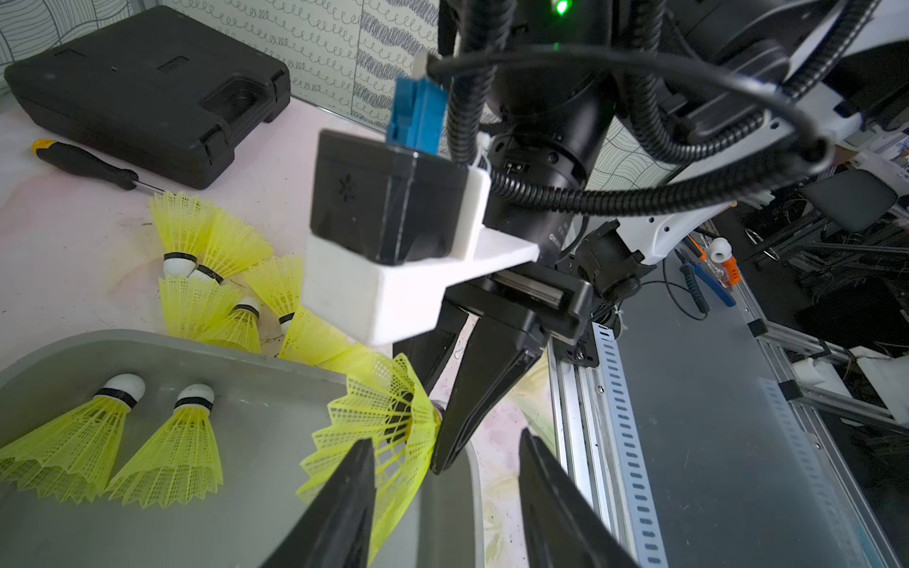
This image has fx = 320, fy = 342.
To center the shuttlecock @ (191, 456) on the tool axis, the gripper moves 18.3 centimeters to the left and 12.2 centimeters down.
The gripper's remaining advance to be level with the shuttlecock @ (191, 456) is 8.6 centimeters.
